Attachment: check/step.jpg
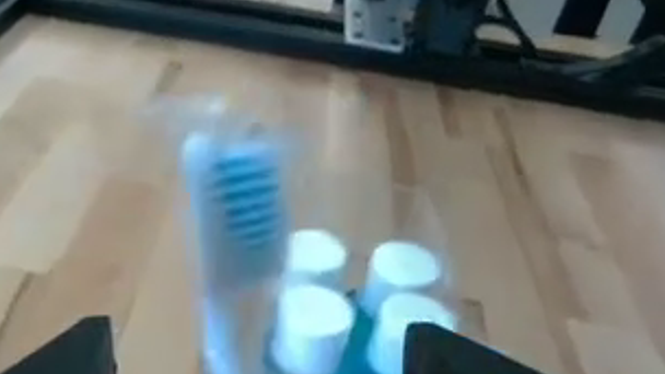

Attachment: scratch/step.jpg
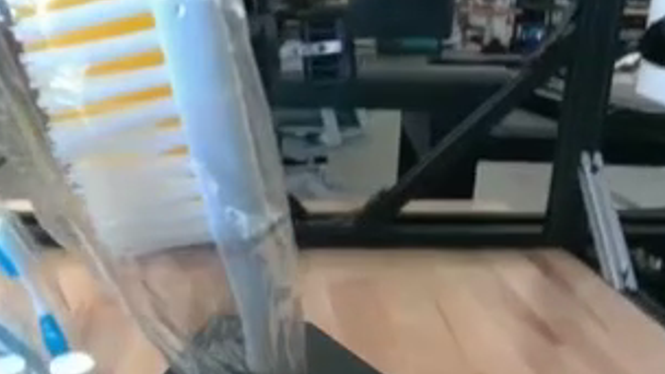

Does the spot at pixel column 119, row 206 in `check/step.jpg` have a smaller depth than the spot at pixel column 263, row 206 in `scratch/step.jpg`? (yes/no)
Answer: No.
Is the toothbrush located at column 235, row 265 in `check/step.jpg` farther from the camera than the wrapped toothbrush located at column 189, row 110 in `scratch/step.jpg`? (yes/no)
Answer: Yes.
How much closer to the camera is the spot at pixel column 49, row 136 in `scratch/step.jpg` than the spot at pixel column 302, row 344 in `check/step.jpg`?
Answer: 13.9 cm.
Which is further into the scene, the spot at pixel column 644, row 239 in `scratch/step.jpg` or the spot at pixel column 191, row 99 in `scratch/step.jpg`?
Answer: The spot at pixel column 644, row 239 in `scratch/step.jpg`.
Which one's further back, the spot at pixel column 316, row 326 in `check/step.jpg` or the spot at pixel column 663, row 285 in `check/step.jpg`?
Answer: The spot at pixel column 663, row 285 in `check/step.jpg`.
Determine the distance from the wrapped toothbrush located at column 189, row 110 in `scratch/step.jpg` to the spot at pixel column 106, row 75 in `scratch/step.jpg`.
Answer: 1.0 cm.
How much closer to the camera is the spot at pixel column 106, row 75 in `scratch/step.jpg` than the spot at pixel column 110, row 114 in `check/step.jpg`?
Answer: 40.6 cm.
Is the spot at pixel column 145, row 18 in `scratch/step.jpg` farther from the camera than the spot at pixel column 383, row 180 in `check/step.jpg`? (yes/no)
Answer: No.
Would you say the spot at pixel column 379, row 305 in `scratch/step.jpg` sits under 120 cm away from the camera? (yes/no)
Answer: Yes.
